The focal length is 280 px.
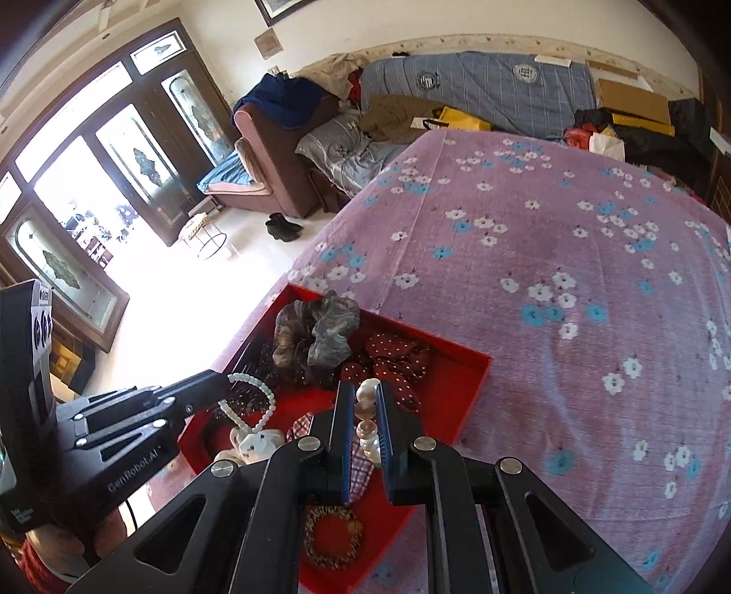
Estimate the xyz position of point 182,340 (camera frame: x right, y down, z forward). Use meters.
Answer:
(-1.237, 0.175, 1.649)

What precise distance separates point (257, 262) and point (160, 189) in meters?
2.047

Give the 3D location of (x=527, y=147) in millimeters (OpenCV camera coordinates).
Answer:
(324, -327, 402)

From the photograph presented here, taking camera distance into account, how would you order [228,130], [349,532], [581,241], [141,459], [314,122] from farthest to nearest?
[228,130] → [314,122] → [581,241] → [349,532] → [141,459]

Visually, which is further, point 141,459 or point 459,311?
point 459,311

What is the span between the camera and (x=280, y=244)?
6.032 ft

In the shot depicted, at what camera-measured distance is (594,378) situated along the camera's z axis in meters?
0.186

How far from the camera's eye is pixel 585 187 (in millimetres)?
311

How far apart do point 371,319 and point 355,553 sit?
0.687 feet

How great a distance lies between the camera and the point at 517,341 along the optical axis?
235mm

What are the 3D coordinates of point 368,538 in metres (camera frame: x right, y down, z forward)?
(0.005, 0.181, 0.175)

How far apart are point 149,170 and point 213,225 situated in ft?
3.978

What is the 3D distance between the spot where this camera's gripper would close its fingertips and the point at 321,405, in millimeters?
141

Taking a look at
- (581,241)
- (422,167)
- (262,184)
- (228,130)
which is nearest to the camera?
(581,241)

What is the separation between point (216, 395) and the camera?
0.520 ft

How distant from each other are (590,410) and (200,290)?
7.407 ft

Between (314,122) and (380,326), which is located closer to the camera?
(380,326)

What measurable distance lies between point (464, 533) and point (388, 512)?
0.184m

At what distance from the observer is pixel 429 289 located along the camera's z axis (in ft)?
0.979

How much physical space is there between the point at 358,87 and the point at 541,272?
189.9 centimetres

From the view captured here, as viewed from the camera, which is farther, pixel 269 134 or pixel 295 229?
pixel 295 229

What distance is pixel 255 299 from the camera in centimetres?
160.8

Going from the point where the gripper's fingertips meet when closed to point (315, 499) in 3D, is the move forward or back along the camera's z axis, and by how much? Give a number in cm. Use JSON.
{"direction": "back", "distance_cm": 6.7}

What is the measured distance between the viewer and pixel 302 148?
144.8 cm

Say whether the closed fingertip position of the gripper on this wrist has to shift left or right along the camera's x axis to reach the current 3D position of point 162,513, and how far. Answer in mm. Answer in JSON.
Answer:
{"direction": "left", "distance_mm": 49}

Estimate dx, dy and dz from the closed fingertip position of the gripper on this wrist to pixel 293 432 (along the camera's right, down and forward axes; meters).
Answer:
(-0.058, 0.063, 0.089)

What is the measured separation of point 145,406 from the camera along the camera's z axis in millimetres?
138
